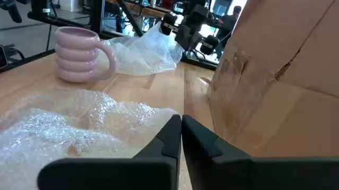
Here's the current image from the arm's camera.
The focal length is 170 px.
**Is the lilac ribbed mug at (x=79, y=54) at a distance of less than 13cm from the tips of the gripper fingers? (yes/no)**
no

